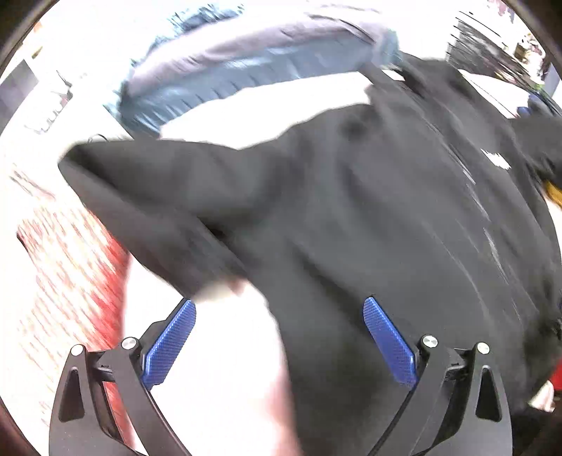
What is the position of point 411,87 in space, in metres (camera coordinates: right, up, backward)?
(0.247, 0.281, -0.278)

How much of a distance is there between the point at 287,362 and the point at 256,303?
6.5 centimetres

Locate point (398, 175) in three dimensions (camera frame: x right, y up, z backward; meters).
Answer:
(0.137, 0.070, -0.218)

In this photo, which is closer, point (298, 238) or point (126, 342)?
point (126, 342)

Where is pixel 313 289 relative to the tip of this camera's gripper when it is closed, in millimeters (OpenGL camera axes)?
(30, -13, -59)

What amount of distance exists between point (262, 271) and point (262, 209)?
0.062m

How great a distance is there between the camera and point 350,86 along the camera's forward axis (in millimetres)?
288

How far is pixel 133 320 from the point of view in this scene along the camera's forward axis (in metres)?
0.208

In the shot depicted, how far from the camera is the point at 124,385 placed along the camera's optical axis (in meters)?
0.041

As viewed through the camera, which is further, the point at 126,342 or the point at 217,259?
the point at 217,259

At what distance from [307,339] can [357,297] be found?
0.190 feet

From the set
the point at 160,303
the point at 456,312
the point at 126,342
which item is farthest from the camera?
the point at 160,303

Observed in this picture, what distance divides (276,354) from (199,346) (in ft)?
0.262

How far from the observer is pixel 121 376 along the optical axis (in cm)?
4.5

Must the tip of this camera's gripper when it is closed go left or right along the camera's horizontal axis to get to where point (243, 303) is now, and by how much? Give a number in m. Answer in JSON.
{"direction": "left", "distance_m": 0.035}

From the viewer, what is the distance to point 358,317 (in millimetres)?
174

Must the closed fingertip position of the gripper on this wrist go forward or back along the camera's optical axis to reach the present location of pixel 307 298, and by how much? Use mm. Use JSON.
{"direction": "forward", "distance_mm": 58}

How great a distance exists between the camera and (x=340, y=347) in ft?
0.556

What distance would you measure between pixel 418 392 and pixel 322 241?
0.166 m

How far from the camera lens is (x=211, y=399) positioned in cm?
16.8

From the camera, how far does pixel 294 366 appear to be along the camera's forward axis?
17.2 centimetres

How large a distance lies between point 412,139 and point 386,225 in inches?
5.59

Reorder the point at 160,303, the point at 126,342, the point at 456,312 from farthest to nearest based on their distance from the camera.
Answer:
the point at 160,303
the point at 456,312
the point at 126,342

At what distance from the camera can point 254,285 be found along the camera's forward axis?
0.202 m

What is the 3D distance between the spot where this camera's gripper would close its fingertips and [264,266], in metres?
0.076

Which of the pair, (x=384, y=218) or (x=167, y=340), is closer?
(x=167, y=340)

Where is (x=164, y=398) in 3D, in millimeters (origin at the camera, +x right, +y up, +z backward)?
(-135, -189, -171)
